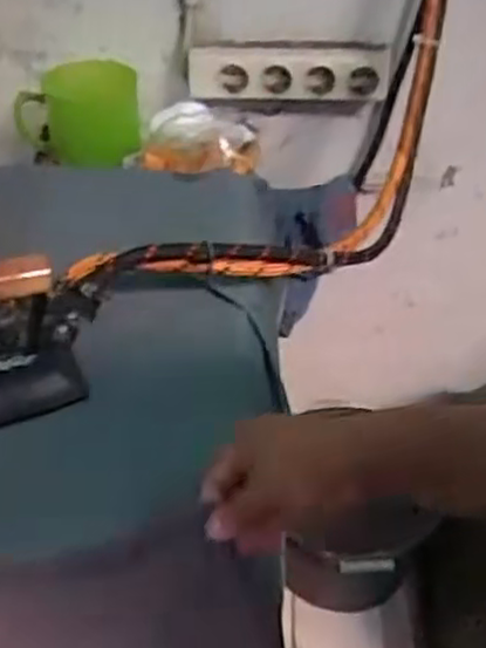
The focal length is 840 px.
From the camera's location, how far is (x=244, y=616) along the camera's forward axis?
1.719 feet

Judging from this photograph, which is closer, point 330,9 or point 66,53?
point 330,9

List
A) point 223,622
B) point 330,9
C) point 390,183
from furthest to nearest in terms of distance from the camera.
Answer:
point 330,9 → point 390,183 → point 223,622

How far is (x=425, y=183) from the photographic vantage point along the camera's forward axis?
115.9 centimetres

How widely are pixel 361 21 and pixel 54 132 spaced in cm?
38.5

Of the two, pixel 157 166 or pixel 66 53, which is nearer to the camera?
pixel 157 166

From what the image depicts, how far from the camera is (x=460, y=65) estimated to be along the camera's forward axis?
1.01 meters

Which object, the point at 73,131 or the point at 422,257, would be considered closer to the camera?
the point at 73,131

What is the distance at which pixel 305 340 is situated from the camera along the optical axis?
1.35 metres

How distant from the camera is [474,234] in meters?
1.23

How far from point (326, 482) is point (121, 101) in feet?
2.03

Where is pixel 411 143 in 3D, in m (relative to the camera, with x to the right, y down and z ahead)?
(0.178, -0.191, 0.896)

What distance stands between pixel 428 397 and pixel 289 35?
67.8 centimetres

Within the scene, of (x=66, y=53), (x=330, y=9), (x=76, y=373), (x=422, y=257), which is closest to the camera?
(x=76, y=373)

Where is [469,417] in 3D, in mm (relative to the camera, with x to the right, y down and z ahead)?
(136, 57, 512)

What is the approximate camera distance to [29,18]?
1037 millimetres

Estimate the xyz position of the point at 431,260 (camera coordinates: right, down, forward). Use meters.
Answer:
(0.280, -0.094, 1.262)

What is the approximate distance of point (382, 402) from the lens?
4.664ft

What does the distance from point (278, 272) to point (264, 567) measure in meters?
0.30

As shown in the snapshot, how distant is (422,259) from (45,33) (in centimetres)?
61.5

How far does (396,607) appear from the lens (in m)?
1.36

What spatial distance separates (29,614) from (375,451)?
245mm

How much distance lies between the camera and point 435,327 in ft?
4.39
